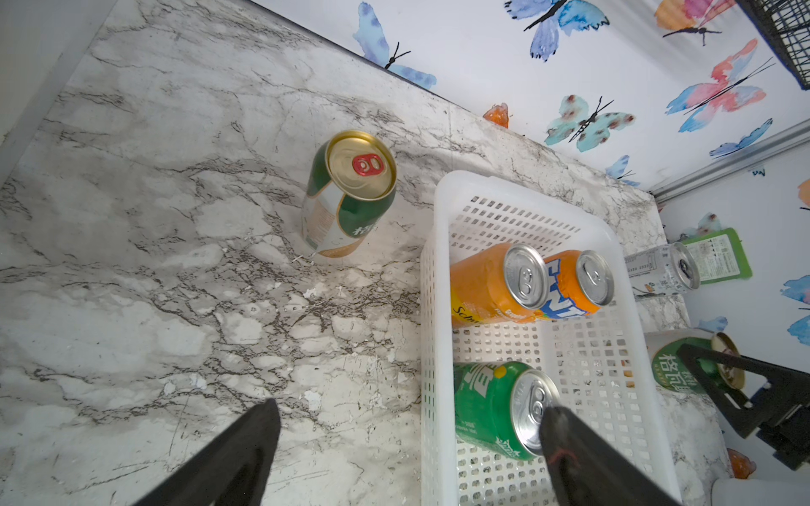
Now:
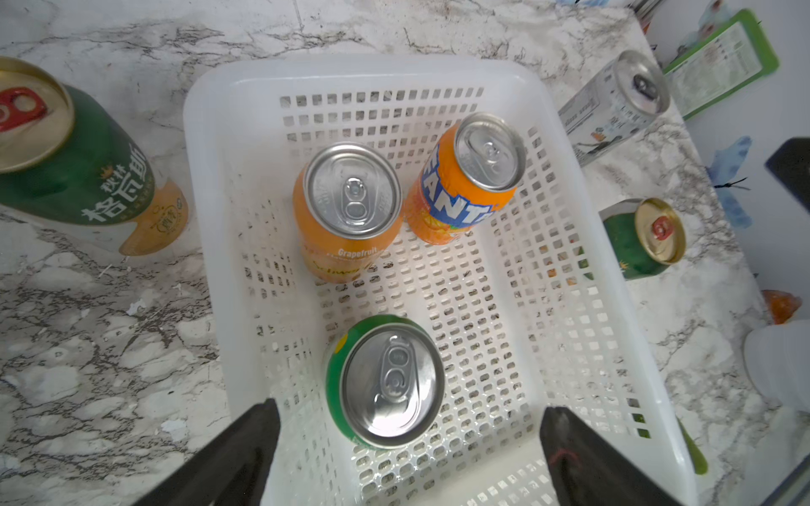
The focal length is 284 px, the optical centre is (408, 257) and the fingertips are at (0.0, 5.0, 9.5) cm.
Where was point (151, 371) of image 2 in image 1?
[308, 346]
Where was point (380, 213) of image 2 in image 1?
[536, 295]
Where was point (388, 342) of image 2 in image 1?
[536, 382]
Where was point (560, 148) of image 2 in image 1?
[625, 288]
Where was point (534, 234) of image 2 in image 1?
[589, 339]
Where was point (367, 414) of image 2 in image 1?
[517, 424]
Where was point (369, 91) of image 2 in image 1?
[520, 209]
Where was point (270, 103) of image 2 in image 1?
[467, 197]
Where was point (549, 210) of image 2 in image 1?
[606, 326]
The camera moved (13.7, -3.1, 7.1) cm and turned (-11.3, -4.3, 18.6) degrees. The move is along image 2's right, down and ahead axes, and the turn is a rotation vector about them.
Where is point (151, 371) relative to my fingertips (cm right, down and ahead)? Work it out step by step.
Same point in image 1: (308, 346)
Lens distortion: small
With the camera's turn undone = (308, 346) rotated by (11.3, 4.3, -18.6) degrees = (358, 309)
Parallax in x = 358 − 151 = 207 px
Pixels from centre = 358 − 408 = -50 px
Depth = (focal length × move right − pixels from centre × move ahead) / parallax = (284 × 13.7 − (-50) × 7.1) / 207 = (3890.8 − (-355)) / 207 = 4245.8 / 207 = 20.5 cm
Right of the camera ≈ -18.7 cm
Down from the camera ≈ 7.7 cm
From the fingertips = (right, down, depth) − fingertips = (-18.7, 7.7, 20.5) − (0.0, 5.0, 9.5) = (-18.7, 2.7, 11.0) cm
Would the fingertips close on that exact spot? no
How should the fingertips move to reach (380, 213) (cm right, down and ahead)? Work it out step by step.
Same point in image 1: (536, 295)
Lens distortion: small
With the camera's turn undone = (536, 295) rotated by (11.3, 4.3, -18.6) degrees = (560, 192)
Parallax in x = 560 − 380 = 180 px
Pixels from centre = 560 − 408 = 152 px
Depth = (focal length × move right − pixels from centre × move ahead) / parallax = (284 × 13.7 − 152 × 7.1) / 180 = (3890.8 − 1079.2) / 180 = 2811.6 / 180 = 15.6 cm
Right of the camera = (x − centre x) × depth / focal length = (380 − 408) × 15.6 / 284 = -1.5 cm
Down from the camera = (y − centre y) × depth / focal length = (213 − 257) × 15.6 / 284 = -2.4 cm
From the fingertips = (right, down, depth) − fingertips = (-1.5, -2.4, 15.6) − (0.0, 5.0, 9.5) = (-1.5, -7.4, 6.1) cm
Would the fingertips close on that exact spot? no
